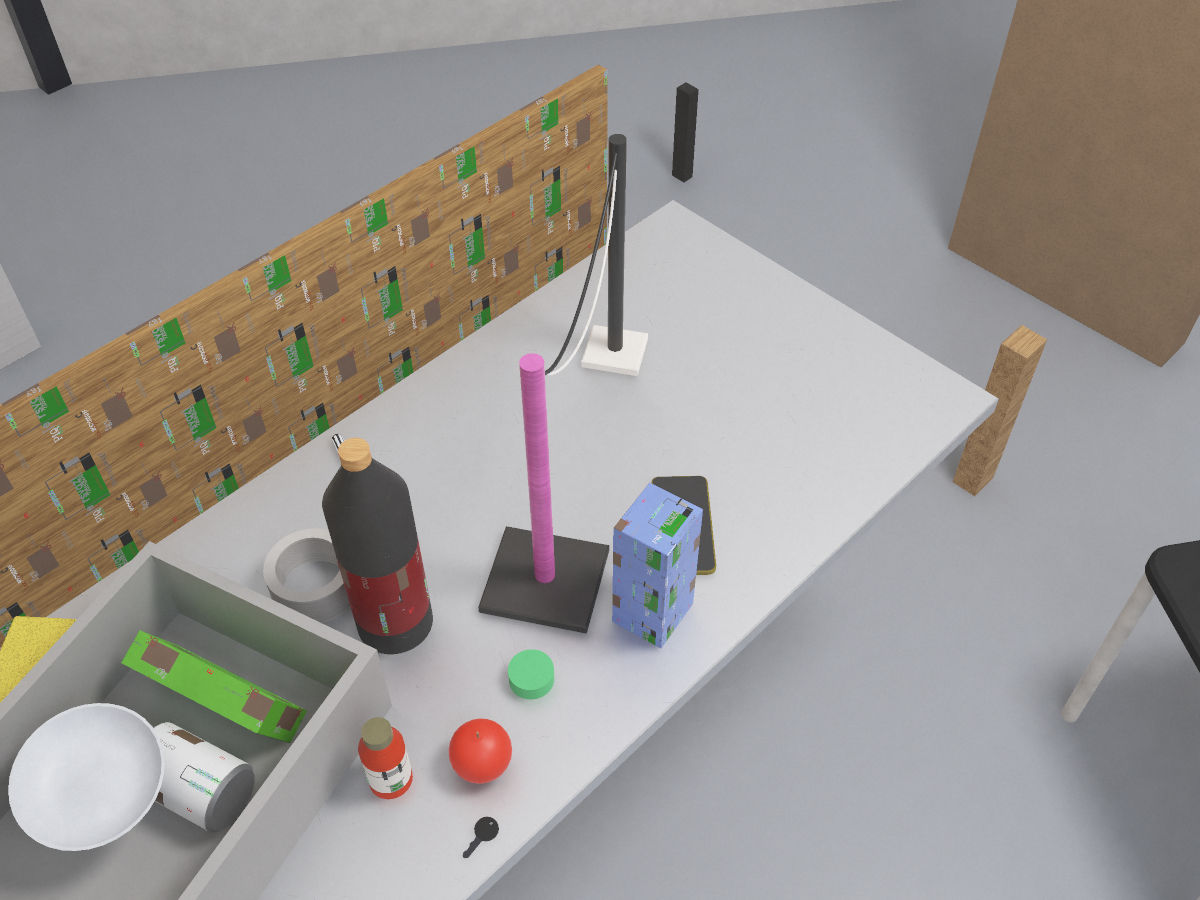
the box seen at 214,687 camera distance: 1.28 meters.
nearer of the bowl seen at 86,777 and the surface at 510,575: The bowl seen at 86,777.
the bottle seen at 384,759 depth: 1.23 meters.
foreground pick, the surface at 126,726 vs the surface at 534,344: The surface at 126,726.
the surface at 243,778 distance to camera: 1.25 meters.
the surface at 1130,14 camera distance: 2.26 meters.
